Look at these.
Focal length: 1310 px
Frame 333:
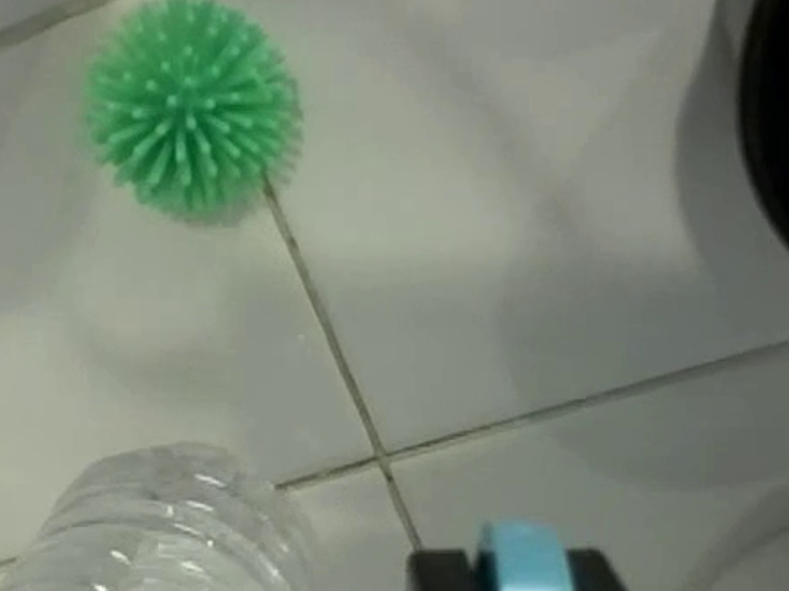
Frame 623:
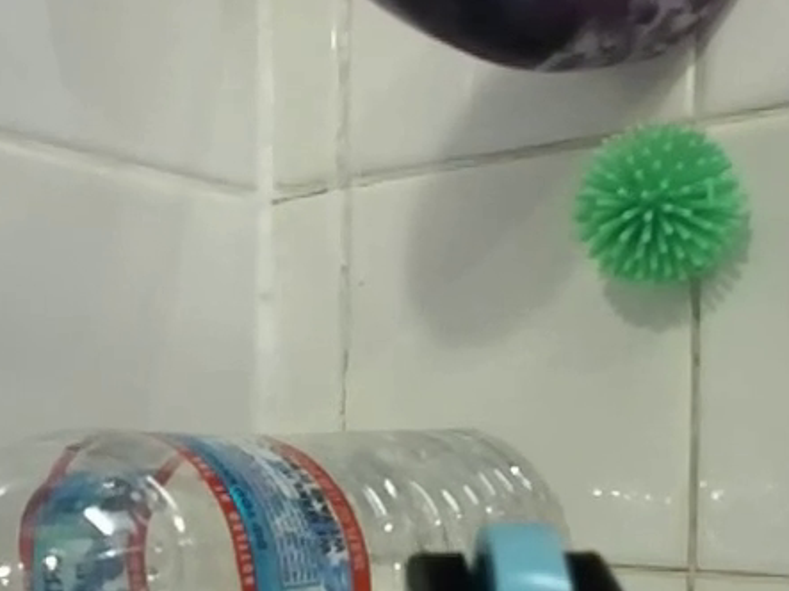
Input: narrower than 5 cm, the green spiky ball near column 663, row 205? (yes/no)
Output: Yes
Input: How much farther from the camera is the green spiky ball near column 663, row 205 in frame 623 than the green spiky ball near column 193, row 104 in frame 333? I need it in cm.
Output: 7.2
